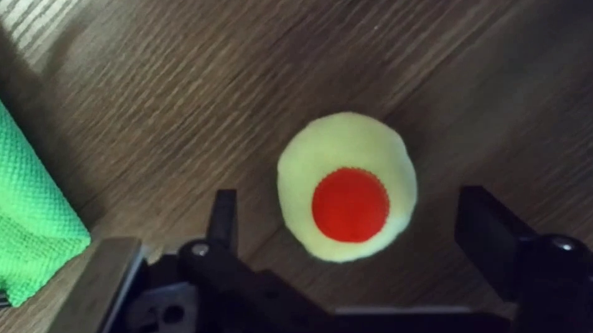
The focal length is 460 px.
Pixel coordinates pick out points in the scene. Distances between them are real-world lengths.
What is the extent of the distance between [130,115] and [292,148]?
0.216 ft

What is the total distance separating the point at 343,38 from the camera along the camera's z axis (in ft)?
0.565

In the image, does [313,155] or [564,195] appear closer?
[313,155]

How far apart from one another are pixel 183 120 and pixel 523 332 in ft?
0.453

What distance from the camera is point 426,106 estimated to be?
0.185 m

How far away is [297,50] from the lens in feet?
0.566

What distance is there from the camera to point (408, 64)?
0.178 m

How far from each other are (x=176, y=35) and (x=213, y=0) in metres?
0.019

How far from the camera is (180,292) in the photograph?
0.351 ft

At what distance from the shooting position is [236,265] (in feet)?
0.345

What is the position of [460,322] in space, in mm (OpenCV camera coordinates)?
(32, 30, 91)

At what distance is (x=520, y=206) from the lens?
204 mm

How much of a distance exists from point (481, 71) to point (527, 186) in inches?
2.24

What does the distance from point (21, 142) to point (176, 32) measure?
69 millimetres

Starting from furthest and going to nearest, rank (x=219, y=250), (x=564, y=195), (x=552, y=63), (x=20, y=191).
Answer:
1. (x=564, y=195)
2. (x=552, y=63)
3. (x=20, y=191)
4. (x=219, y=250)

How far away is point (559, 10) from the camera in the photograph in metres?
0.174

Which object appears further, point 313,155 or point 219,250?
point 313,155

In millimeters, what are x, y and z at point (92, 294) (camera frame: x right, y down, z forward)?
(-43, 27, 96)

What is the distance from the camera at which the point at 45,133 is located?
177 mm

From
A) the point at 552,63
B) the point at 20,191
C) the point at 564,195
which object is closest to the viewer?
the point at 20,191

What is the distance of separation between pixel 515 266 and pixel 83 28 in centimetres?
16.2

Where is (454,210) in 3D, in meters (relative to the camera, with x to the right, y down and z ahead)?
(0.069, 0.019, 0.203)
